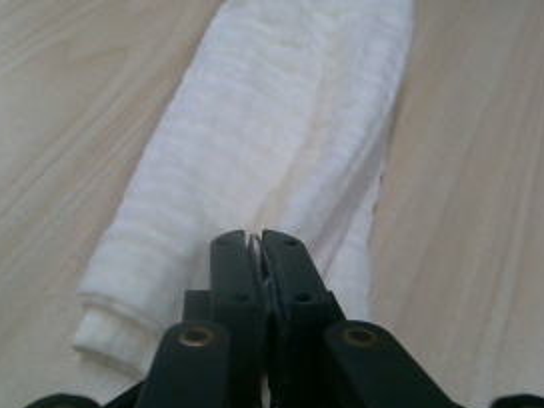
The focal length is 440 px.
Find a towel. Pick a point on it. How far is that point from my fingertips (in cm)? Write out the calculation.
Where the fingertips would meet: at (249, 269), depth ≈ 11.4 cm
Towel: at (263, 159), depth ≈ 12.9 cm
Ahead = object depth - fingertip depth = 12.9 - 11.4 = 1.5 cm
Right of the fingertips ≈ 0.5 cm
Down from the fingertips ≈ -3.2 cm
Straight-line distance = √(ahead² + right² + down²) = √(1.5² + 0.5² + (-3.2)²) = 3.6 cm
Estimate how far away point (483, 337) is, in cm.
11.9
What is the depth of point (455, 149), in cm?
15.2
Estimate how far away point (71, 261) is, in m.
0.123
